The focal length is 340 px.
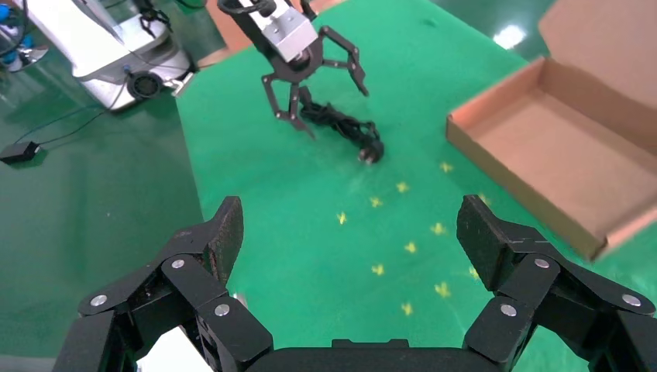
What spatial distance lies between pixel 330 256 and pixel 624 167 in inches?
15.76

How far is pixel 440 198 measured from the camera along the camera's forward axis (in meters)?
0.461

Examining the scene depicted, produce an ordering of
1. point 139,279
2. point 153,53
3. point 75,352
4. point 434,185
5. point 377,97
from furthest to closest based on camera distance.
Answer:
point 153,53 > point 377,97 > point 434,185 > point 139,279 > point 75,352

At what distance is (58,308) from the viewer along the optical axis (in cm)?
141.3

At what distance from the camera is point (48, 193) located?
1.817m

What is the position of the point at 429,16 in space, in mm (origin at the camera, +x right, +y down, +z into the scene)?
(210, -367, 713)

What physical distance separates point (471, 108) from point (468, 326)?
293 mm

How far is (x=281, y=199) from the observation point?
50.9cm

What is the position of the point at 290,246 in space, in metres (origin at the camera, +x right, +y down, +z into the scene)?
(-0.055, 0.078, 0.460)

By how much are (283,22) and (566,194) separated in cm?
41.1

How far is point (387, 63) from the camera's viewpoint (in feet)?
2.134

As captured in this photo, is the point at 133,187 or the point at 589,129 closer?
the point at 589,129

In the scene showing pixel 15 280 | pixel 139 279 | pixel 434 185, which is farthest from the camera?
pixel 15 280

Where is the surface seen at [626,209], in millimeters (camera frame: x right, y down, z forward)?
(356, 24, 403)

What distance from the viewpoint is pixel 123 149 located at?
190.3 centimetres

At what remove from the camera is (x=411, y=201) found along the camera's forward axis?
465mm

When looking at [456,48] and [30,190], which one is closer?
[456,48]

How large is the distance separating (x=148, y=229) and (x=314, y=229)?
1373mm

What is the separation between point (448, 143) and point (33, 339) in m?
1.743

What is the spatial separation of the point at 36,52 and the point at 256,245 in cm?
367.0

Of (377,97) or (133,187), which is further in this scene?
(133,187)

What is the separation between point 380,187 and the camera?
48.9 cm

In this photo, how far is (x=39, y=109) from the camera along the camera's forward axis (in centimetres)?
232.1
